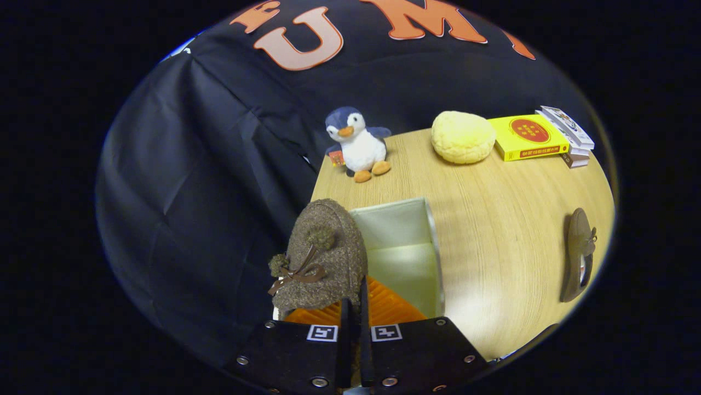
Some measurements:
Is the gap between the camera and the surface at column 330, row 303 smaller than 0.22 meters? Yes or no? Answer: Yes.
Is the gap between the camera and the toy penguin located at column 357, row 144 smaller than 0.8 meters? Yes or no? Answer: Yes.
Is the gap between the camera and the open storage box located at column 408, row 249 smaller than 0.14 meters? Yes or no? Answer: No.
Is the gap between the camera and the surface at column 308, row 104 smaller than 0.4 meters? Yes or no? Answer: No.
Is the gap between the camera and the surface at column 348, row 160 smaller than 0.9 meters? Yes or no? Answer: Yes.
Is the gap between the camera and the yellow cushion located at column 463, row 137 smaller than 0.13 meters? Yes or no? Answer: No.
